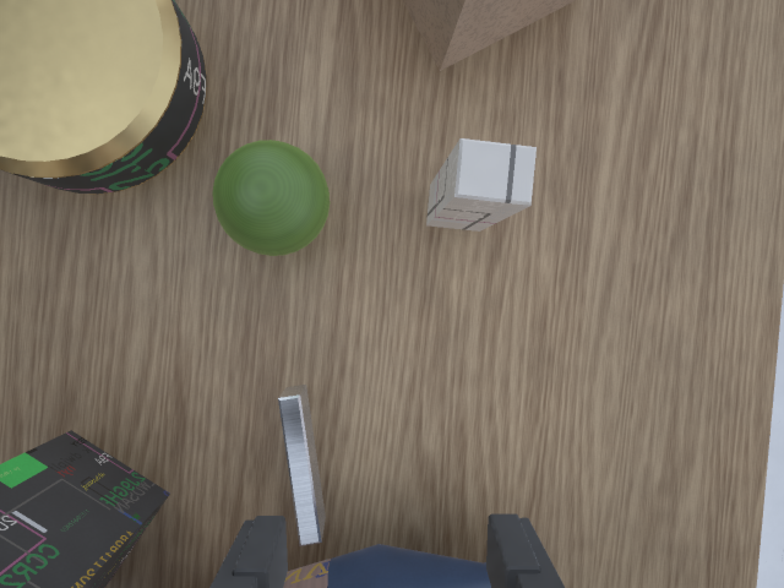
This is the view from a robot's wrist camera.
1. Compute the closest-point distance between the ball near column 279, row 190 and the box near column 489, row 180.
37 millimeters
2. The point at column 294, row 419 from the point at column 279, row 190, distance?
79 millimeters
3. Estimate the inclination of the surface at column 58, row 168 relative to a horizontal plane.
45°
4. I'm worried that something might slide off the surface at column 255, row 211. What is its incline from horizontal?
23°
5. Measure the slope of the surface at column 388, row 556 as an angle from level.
89°
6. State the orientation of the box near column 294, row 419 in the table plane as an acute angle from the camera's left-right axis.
82°
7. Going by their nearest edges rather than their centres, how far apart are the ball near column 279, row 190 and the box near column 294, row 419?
50 millimeters
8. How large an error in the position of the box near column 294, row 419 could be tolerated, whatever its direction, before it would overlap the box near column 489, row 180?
79 millimeters
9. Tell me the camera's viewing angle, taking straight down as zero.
4°
